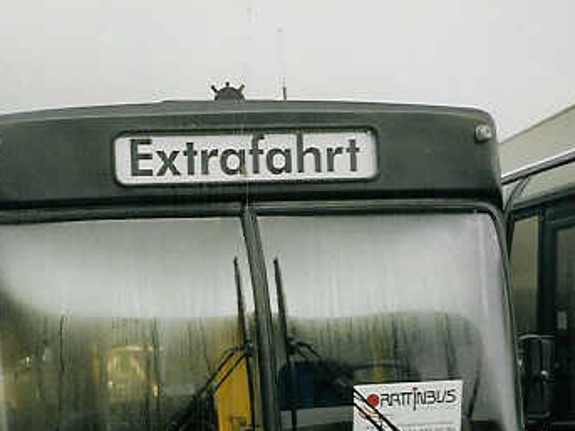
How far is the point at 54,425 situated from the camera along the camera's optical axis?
6.67 m

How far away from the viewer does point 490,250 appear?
737cm

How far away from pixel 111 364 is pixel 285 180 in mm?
1079

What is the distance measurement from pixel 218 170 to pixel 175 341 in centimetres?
76

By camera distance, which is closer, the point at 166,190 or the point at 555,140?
the point at 166,190

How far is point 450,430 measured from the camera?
7102mm

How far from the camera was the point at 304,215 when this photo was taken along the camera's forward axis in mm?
7159

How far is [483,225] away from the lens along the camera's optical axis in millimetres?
7393

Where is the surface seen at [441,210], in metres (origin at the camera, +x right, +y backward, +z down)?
(0.65, -7.35, -0.02)

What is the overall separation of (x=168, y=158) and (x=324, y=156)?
0.66 m

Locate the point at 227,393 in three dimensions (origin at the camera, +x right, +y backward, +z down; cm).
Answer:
(-24, -682, 70)

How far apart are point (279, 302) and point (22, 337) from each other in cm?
104

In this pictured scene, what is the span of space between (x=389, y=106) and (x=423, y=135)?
186 mm

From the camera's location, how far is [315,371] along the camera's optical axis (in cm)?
695

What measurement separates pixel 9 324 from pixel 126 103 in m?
1.07

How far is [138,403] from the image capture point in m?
6.72

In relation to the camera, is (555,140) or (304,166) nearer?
(304,166)

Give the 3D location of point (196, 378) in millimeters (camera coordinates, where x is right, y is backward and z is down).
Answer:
(-356, -6804, 641)

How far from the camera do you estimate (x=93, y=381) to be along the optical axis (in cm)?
670

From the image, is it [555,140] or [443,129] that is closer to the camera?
[443,129]

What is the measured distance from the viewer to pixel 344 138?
7292mm
